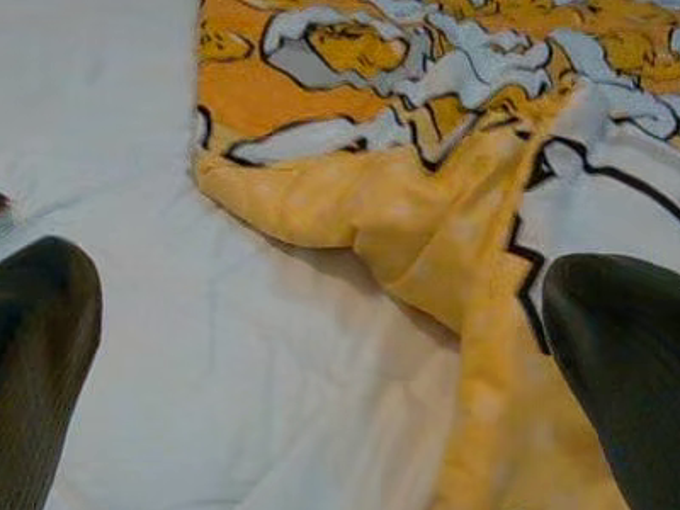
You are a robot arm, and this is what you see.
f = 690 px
<question>What distance is the yellow blanket near x=495, y=148 from the camera at?</question>
<answer>13.5 inches</answer>
<question>Depth of the spot at x=116, y=442 from the viewer?</question>
<answer>10.7 inches</answer>
<question>Is the spot at x=177, y=136 farther from the camera than the spot at x=449, y=235, or is it the other way around?</question>
<answer>the spot at x=177, y=136</answer>
